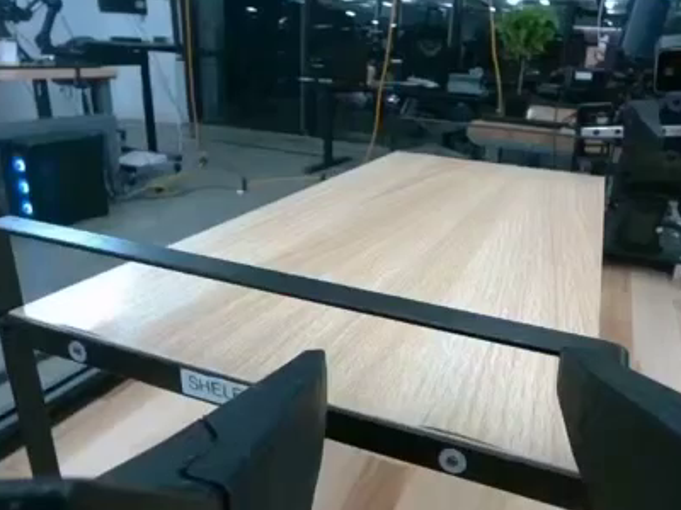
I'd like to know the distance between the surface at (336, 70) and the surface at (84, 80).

Around 166 cm

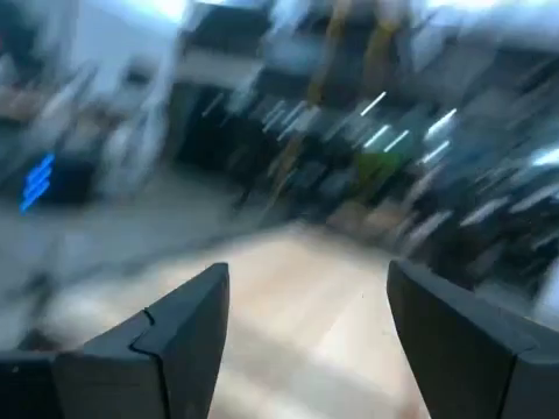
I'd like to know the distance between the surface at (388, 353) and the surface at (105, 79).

Around 375 cm

